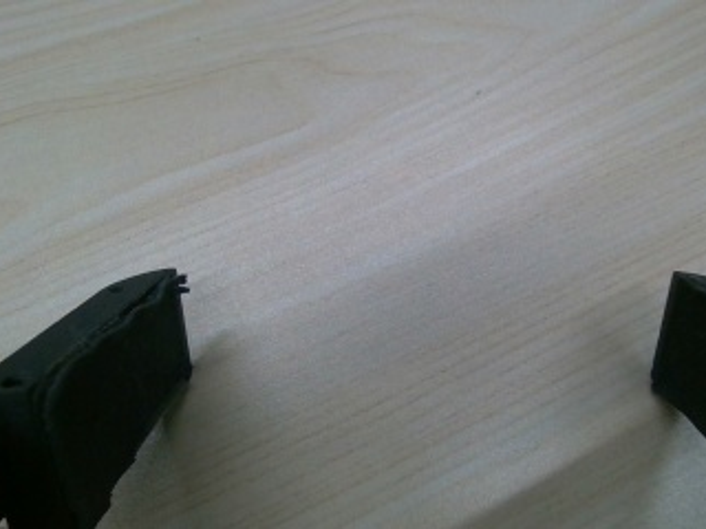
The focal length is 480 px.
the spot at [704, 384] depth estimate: 72 mm
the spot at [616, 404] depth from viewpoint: 93 mm
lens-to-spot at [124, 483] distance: 93 mm
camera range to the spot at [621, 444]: 89 mm
